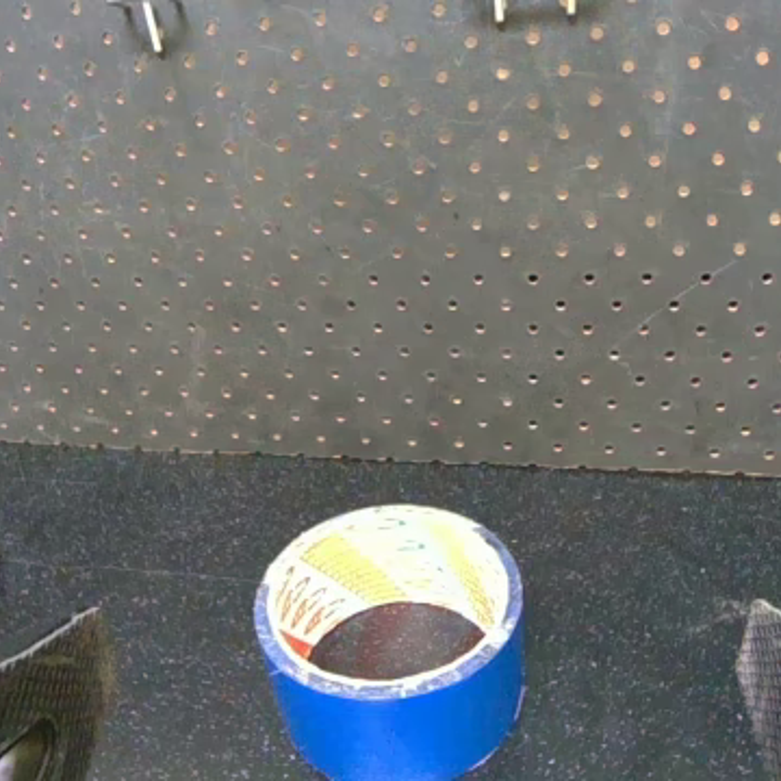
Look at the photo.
gripper lateral delta to the pegboard located at (x=682, y=235) (centimeters): 11 to the right
in-plane offset from the tool axis to the blue tape roll located at (x=413, y=727) (centimeters): 1 to the left; 11 down
the blue tape roll located at (x=413, y=727) approach depth from the fingertips (centimeters): 7
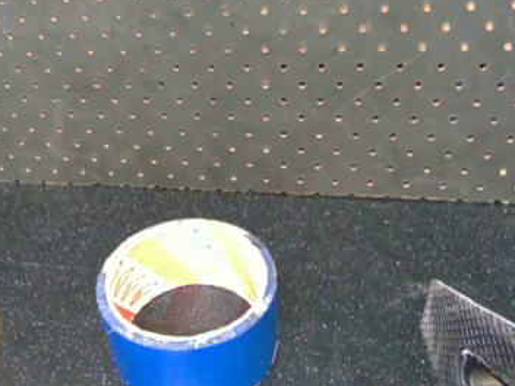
gripper lateral delta to the pegboard located at (x=391, y=35) (centimeters): 11 to the right
in-plane offset from the tool axis to the tape roll located at (x=186, y=360) (centimeters): 1 to the left; 11 down
the tape roll located at (x=186, y=360) approach depth from the fingertips (centimeters): 7
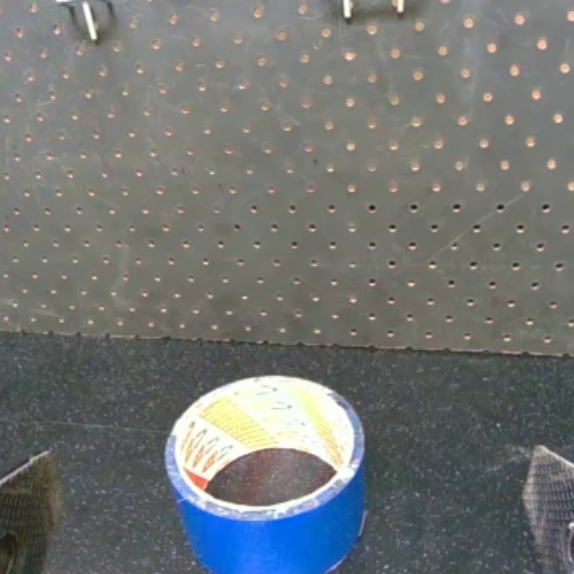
gripper lateral delta to the pegboard located at (x=476, y=174) (centimeters): 10 to the right
in-plane offset from the tool axis to the blue tape roll located at (x=286, y=540) (centimeters): 0 to the left; 11 down
the pegboard located at (x=476, y=174) approach depth from the fingertips (centimeters): 24
